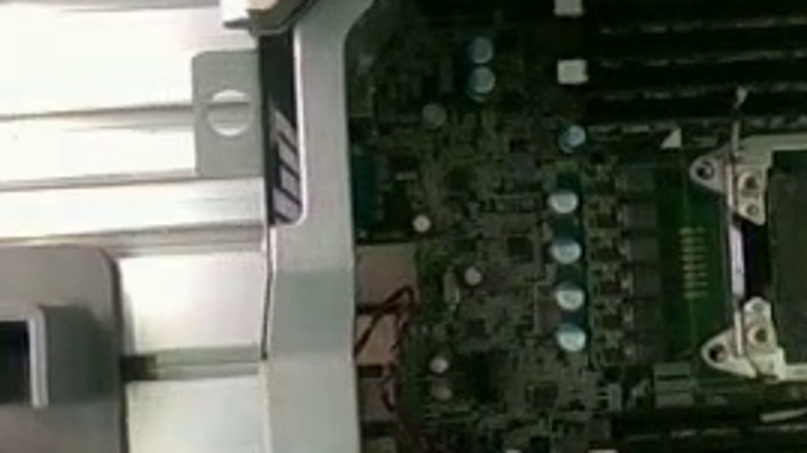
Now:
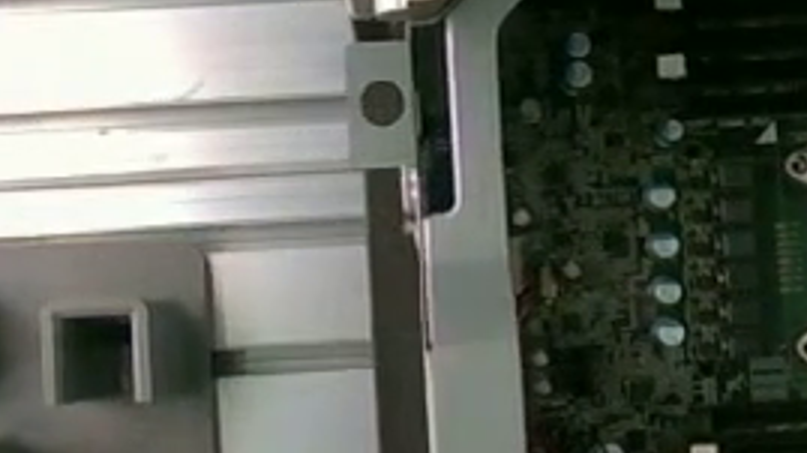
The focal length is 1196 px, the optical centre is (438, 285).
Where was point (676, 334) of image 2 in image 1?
[577, 340]
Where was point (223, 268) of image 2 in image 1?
[132, 273]
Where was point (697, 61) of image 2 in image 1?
[599, 67]
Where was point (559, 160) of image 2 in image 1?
[462, 165]
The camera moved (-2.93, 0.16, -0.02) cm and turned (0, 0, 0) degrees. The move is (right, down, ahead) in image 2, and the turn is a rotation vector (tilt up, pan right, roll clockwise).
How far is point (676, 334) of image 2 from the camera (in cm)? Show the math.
In image 1: (577, 340)
Lens distortion: small
Corrected for the turn = (577, 340) rotated by (0, 0, 0) degrees = (577, 340)
Shift in x = 577 - 676 = -99 px
Pixels from centre = 577 - 438 = 139 px
Depth = (focal length * move right - pixels from centre * move ahead) / shift = (1196 * (-2.93) - 139 * (-0.02)) / (-99) = (-3504.28 - (-2.78)) / (-99) = -3501.5 / (-99) = 35.4 cm
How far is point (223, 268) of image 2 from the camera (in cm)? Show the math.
In image 1: (132, 273)
Lens distortion: small
Corrected for the turn = (132, 273) rotated by (0, 0, 0) degrees = (132, 273)
Shift in x = 132 - 223 = -91 px
Pixels from centre = 132 - 438 = -306 px
Depth = (focal length * move right - pixels from centre * move ahead) / shift = (1196 * (-2.93) - (-306) * (-0.02)) / (-91) = (-3504.28 - 6.12) / (-91) = -3510.4 / (-91) = 38.6 cm
